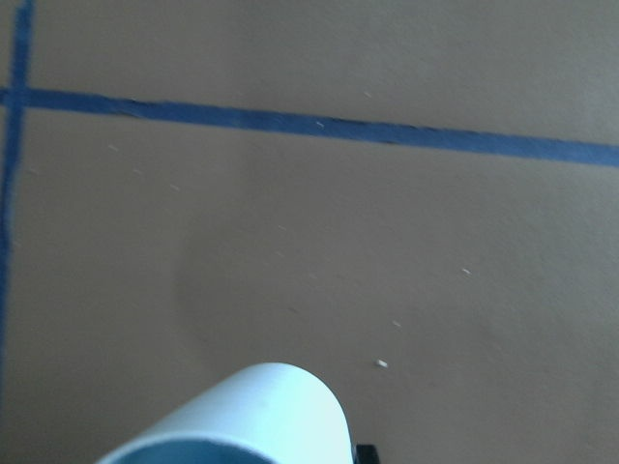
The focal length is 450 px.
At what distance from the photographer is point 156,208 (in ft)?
0.722

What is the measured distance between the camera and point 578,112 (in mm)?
211

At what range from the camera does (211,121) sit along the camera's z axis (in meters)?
0.219

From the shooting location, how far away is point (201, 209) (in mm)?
219

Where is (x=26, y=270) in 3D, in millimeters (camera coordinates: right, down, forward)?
(-142, 20, 223)

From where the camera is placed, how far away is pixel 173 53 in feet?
0.721

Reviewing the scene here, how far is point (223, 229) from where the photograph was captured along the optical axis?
0.219 meters

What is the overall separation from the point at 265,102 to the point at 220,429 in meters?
0.156

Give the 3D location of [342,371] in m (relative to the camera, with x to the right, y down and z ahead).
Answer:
(0.016, 0.068, 0.216)

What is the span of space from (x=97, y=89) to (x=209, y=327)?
0.427 feet

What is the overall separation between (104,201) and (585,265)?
23.4 cm

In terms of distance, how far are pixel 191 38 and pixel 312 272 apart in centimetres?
12.9

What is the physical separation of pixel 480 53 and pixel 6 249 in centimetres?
25.2

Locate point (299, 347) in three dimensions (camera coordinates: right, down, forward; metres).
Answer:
(-0.006, 0.057, 0.217)

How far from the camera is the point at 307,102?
0.712 feet

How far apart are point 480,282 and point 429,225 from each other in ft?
0.119

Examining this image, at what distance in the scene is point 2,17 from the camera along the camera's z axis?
0.734 feet

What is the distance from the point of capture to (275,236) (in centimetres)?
21.7
